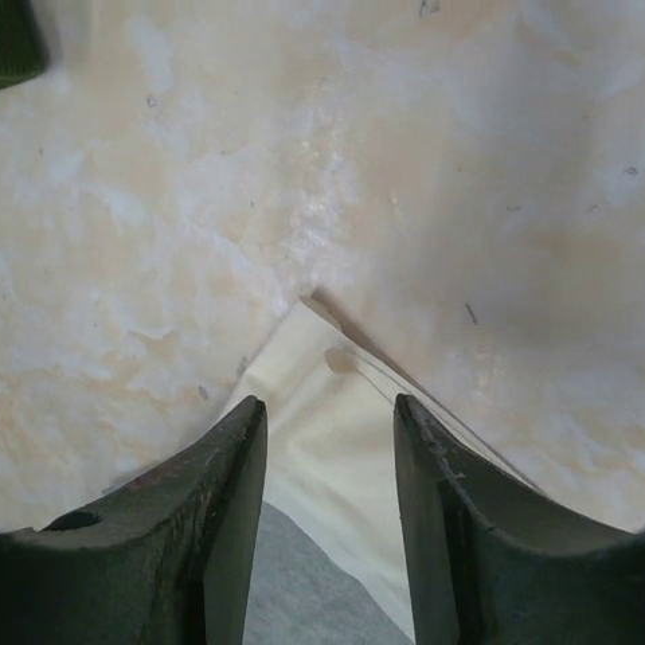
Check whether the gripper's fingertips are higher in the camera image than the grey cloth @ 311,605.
Yes.
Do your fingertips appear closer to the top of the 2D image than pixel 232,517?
Yes.
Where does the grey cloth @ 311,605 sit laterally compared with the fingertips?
Looks like 11 millimeters to the left.
